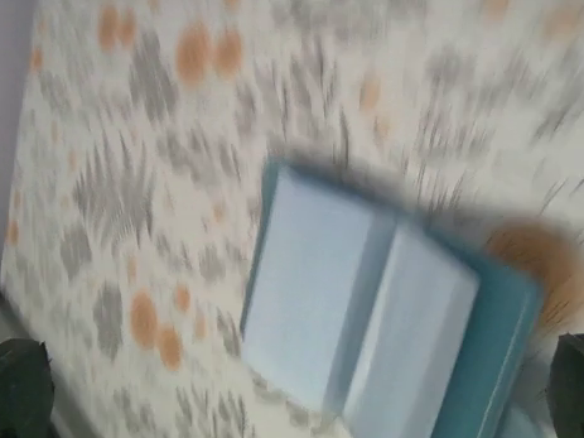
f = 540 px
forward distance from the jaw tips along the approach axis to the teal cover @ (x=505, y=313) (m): 0.070
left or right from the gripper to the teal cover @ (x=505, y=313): right
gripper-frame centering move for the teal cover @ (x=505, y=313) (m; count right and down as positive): 0.065, 0.045
